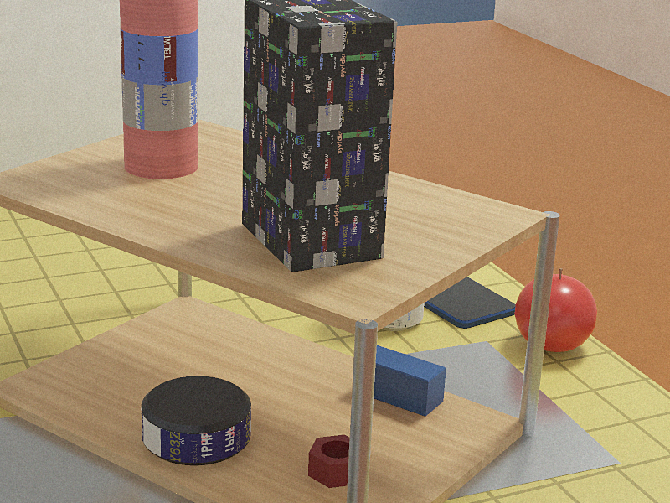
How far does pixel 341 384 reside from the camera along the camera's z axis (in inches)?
42.14

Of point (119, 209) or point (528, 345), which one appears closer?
point (119, 209)

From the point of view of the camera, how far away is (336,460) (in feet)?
3.025

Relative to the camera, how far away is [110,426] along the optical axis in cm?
99.3

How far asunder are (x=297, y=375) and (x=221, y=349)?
0.270 feet

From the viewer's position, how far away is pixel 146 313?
1183 mm

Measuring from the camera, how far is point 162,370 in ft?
3.543

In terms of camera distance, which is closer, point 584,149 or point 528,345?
point 528,345

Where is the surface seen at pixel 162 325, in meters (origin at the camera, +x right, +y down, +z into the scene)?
(-0.160, 0.069, 1.160)

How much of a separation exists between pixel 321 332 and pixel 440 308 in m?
0.124

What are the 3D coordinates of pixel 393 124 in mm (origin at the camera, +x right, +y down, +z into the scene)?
(213, -465, 4572)

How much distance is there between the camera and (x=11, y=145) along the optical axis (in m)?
1.510

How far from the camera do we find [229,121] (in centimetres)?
161.8

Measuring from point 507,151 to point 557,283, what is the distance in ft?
10.629

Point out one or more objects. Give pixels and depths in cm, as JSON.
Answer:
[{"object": "nut", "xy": [330, 460], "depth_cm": 92.2}, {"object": "box", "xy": [316, 129], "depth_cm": 80.1}]

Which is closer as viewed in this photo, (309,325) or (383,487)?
(383,487)

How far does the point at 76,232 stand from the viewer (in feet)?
2.974

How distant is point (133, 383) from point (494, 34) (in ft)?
16.845
